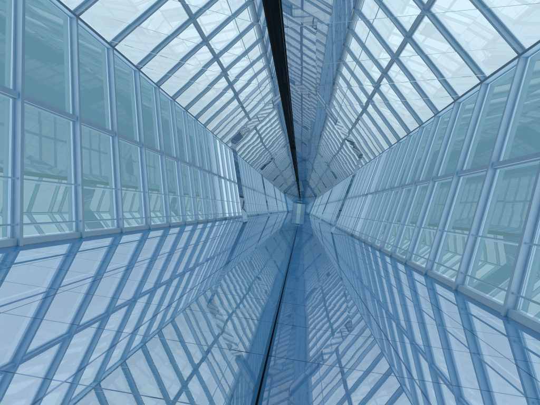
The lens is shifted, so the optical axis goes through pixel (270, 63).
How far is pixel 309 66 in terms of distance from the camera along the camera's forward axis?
8638mm

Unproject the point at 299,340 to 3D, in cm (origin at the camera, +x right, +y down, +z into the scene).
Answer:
(24, 224, 362)

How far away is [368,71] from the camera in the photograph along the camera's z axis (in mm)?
9254

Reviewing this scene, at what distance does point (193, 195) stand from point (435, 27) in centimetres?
1393

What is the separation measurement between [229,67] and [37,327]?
274 inches

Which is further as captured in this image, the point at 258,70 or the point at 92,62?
the point at 92,62

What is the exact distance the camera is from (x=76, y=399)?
2.17 metres

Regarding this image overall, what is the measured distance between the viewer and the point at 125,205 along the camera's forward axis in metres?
28.1

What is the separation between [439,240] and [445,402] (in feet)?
25.7

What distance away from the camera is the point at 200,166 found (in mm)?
20623

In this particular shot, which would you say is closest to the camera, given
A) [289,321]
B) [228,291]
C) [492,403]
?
[492,403]

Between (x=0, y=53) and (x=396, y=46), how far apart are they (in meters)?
43.9

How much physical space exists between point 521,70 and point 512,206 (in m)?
22.4

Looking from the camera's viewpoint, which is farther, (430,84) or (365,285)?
(430,84)

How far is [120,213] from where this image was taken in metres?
10.5

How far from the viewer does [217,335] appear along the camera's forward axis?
137 inches

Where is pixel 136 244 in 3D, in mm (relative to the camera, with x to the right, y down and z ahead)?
(-2514, 3415, 8396)

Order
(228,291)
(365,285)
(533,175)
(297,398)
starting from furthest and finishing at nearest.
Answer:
(533,175)
(365,285)
(228,291)
(297,398)

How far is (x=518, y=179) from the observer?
93.5 feet

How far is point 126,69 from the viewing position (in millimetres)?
36853

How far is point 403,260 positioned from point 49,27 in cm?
3996

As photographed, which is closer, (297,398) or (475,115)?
(297,398)

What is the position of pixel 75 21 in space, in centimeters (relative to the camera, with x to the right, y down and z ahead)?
(-432, -92, 990)
